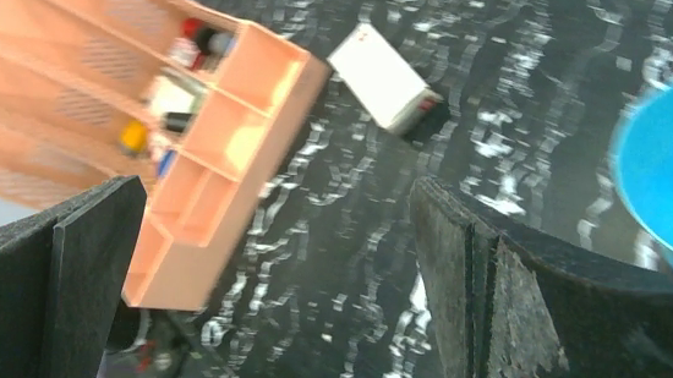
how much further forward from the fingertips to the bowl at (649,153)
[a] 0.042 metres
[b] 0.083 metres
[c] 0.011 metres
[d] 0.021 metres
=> [a] 0.042 metres
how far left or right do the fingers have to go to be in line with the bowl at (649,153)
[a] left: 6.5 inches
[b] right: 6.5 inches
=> [b] right: 6.5 inches
